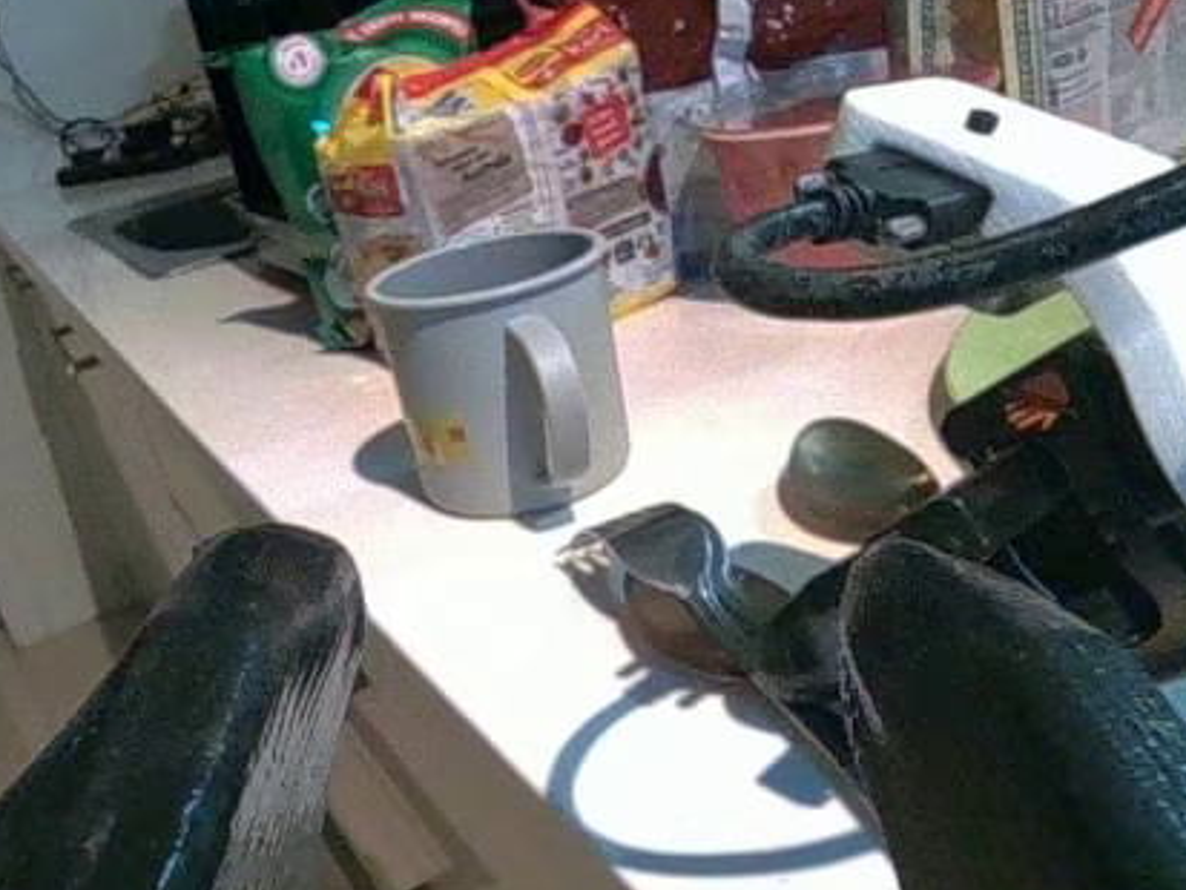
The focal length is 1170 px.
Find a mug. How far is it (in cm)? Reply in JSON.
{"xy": [495, 328], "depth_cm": 36.7}
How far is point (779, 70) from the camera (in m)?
0.57
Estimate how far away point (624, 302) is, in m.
0.57
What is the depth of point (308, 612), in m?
0.09
